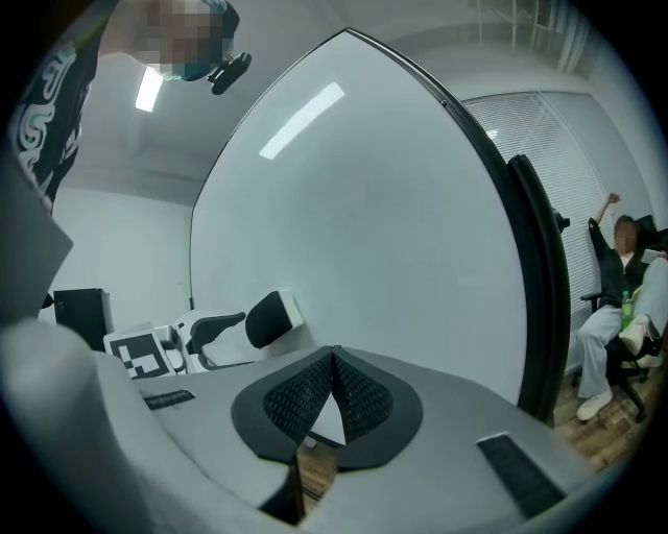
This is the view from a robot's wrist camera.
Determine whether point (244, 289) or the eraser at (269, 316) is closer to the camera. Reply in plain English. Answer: Between point (244, 289) and the eraser at (269, 316), the one that comes first in depth is the eraser at (269, 316).
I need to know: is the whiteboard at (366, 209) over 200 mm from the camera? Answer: No
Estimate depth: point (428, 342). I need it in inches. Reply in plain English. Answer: The camera sees point (428, 342) at a depth of 4.5 in.
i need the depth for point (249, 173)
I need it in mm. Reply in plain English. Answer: From the viewpoint of this photo, point (249, 173) is 297 mm away.
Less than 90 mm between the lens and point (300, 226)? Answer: No
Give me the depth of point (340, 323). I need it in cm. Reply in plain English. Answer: The depth of point (340, 323) is 16.3 cm.
